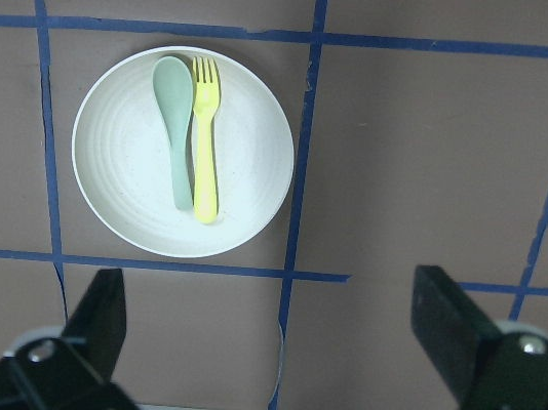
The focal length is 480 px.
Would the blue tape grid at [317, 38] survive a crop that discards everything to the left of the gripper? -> yes
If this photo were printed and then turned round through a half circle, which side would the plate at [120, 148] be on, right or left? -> right
